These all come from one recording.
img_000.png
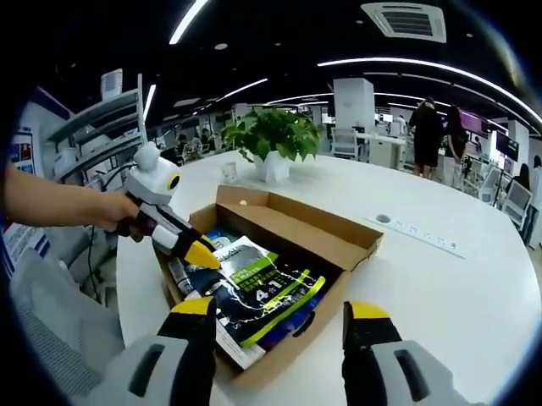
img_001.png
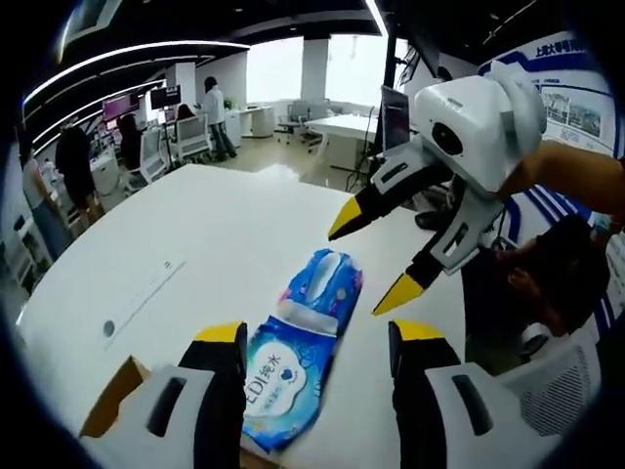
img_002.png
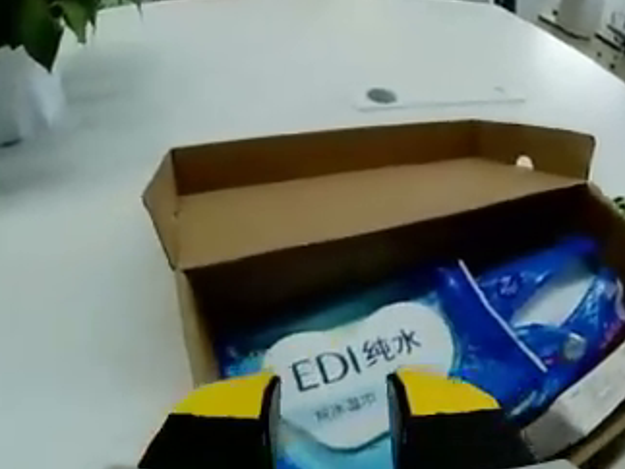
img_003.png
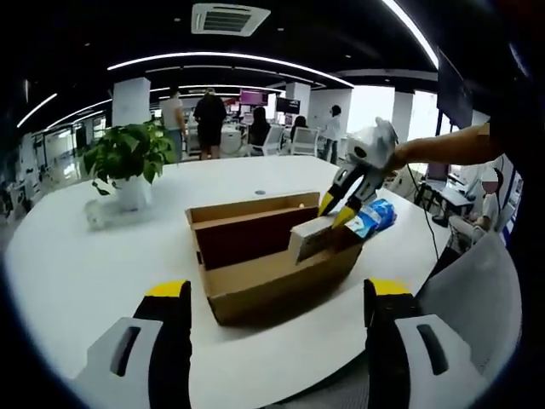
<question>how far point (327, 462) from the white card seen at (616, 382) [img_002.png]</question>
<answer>I'd say 16.7 cm.</answer>
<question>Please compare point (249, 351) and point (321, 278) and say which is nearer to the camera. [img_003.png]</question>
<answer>Point (249, 351).</answer>
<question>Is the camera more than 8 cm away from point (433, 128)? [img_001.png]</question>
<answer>Yes.</answer>
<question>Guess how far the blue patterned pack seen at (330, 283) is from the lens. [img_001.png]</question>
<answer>The camera is 29.0 cm from the blue patterned pack seen at (330, 283).</answer>
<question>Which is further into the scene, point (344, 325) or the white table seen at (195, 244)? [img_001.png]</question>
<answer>The white table seen at (195, 244) is the farther one.</answer>
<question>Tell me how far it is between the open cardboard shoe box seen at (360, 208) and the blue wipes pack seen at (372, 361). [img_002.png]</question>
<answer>Straight line: 9.6 cm.</answer>
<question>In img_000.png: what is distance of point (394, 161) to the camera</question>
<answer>About 255.6 cm from the camera.</answer>
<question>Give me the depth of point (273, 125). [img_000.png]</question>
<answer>Point (273, 125) sits about 56.0 cm away.</answer>
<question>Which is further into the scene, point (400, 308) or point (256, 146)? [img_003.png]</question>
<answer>Probably point (256, 146).</answer>
